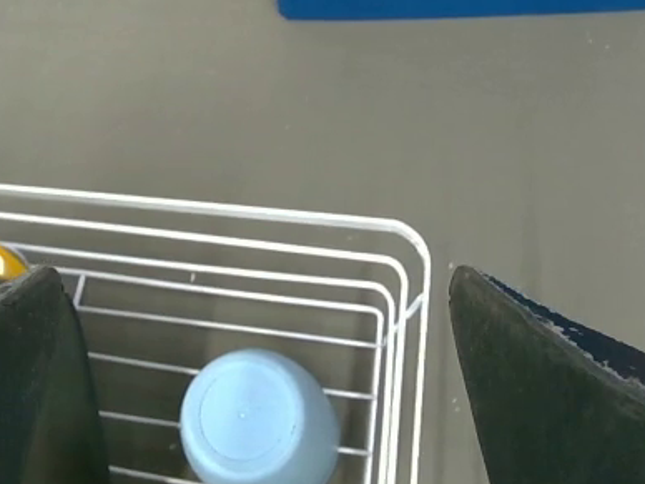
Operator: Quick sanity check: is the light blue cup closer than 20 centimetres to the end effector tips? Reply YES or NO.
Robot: YES
